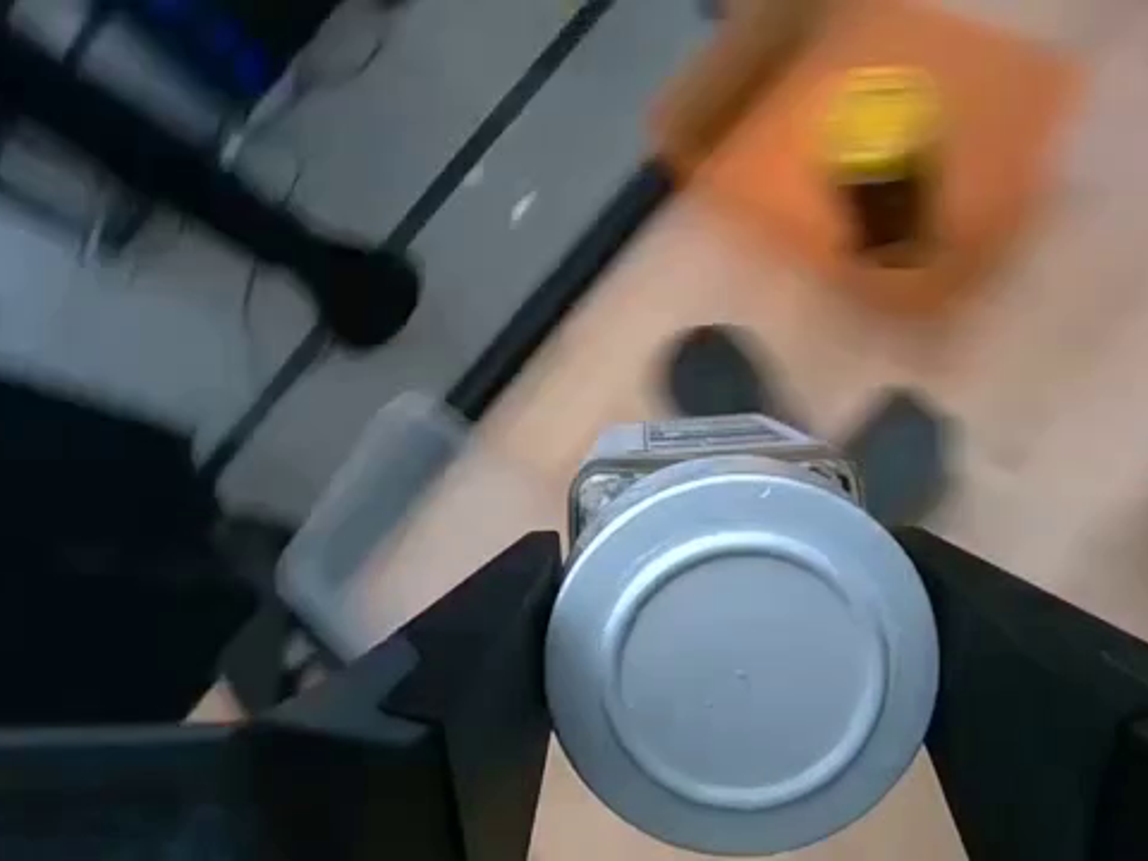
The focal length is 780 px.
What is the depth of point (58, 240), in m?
2.281
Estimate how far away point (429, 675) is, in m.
0.066
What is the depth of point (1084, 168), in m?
0.389
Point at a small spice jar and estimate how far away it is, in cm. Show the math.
Position in the image: (883, 120)
Edges: (831, 167), (936, 167)
Span in the image = 936 − 831 = 105 px
Physical span ≈ 4.3 cm
Distance = focal length × physical span ÷ span in the image = 780 × 4.3 ÷ 105 = 31.9 cm
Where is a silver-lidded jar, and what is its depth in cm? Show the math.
Position in the image: (745, 654)
Edges: (548, 634), (933, 634)
Span in the image = 933 − 548 = 385 px
Physical span ≈ 4.3 cm
Distance = focal length × physical span ÷ span in the image = 780 × 4.3 ÷ 385 = 8.7 cm
